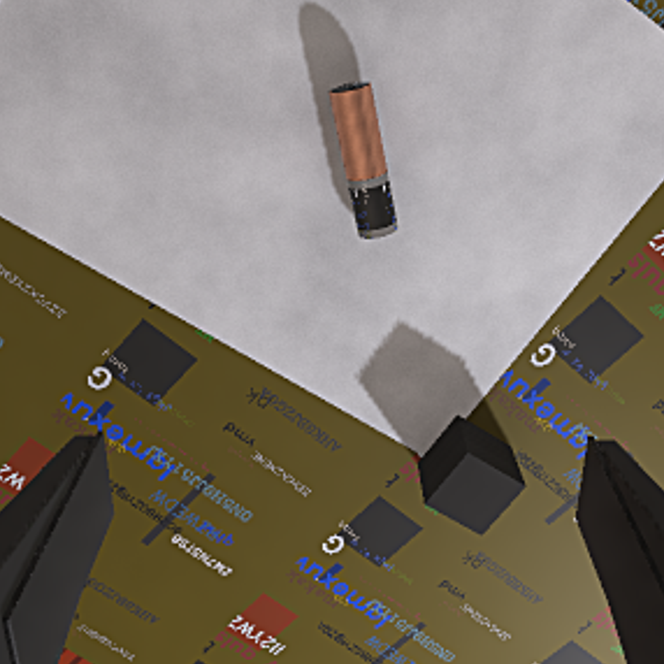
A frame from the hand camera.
Question: Need depth of the cube at [470, 477] from the camera. Use a full sentence.
Answer: The range from the camera to the cube at [470, 477] is 39.5 cm.

Question: Camera-to-point at [576, 247] range? Use a full sentence.
Answer: Seen from the camera, the point at [576, 247] lies at a depth of 38.3 cm.

Question: checking depth order, the point at [177, 358] or the battery at [363, 159] nearer the camera? Use a full sentence.
Answer: Comparing how far the point at [177, 358] and the battery at [363, 159] are from the camera, the nearer is the battery at [363, 159].

Question: The point at [535, 611] and the point at [200, 156]: which one is nearer to the camera? Use a full sentence.
Answer: Measured from the camera, the closer of the point at [535, 611] and the point at [200, 156] is the point at [200, 156].

